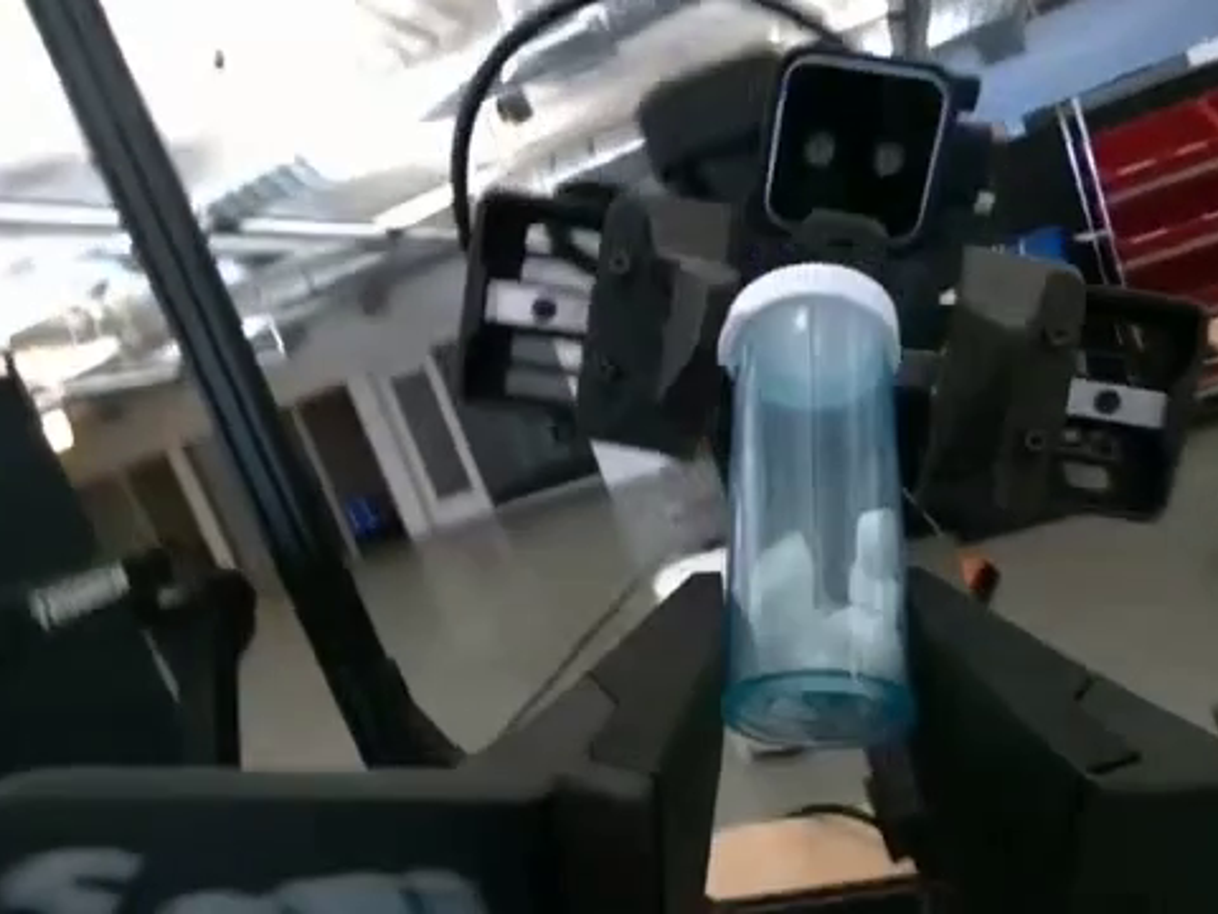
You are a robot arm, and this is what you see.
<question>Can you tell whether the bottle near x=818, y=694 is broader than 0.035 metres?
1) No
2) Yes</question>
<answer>1</answer>
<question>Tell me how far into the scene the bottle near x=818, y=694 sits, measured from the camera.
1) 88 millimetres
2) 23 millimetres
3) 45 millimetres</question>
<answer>1</answer>
